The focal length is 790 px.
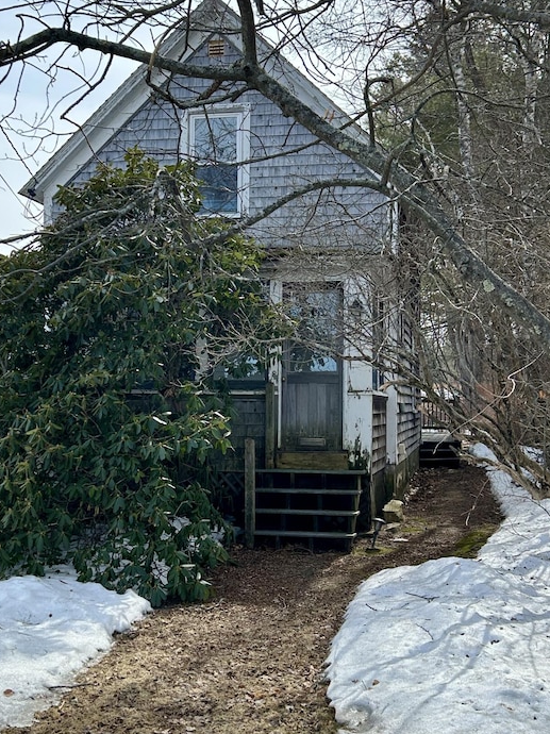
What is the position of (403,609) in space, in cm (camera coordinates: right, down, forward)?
(97, 182, 599)

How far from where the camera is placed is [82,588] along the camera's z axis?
21.6 ft

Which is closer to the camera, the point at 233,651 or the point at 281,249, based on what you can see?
the point at 233,651

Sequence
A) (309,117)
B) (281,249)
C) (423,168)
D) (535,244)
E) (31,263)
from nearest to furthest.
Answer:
1. (309,117)
2. (423,168)
3. (535,244)
4. (31,263)
5. (281,249)

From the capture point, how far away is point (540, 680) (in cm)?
451

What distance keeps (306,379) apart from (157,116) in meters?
4.29

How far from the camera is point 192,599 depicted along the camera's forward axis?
6.96 meters

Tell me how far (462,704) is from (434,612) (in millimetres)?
1614

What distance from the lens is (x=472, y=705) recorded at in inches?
163

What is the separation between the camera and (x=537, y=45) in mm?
8539

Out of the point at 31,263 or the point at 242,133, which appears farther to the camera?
the point at 242,133

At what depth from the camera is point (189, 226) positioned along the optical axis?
409cm

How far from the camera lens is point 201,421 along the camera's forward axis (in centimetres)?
739

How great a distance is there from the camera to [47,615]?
19.3 ft

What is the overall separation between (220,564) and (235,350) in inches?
89.2

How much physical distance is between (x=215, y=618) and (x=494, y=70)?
23.4 feet

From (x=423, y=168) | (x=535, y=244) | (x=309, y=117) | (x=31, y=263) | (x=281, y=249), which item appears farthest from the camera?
(x=281, y=249)

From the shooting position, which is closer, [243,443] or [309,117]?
[309,117]

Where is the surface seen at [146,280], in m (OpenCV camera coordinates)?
(-1.25, -0.84, 7.58)

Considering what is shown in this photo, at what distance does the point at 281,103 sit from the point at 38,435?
423cm

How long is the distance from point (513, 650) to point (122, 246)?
454cm

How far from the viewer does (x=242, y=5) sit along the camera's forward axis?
11.6 ft

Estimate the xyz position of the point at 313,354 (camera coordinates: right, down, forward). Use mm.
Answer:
(494, -160, 10155)
